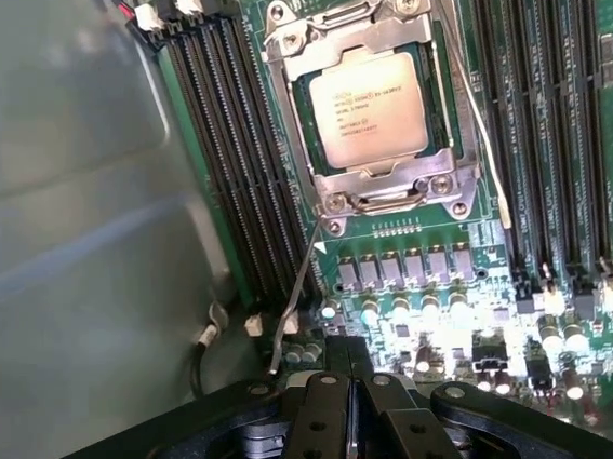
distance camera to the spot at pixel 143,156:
0.185 m.
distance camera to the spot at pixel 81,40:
0.164 m.
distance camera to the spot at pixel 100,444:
0.081 m.
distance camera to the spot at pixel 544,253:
0.172 m.
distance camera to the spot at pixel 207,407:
0.095 m.
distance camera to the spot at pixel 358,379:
0.115 m.
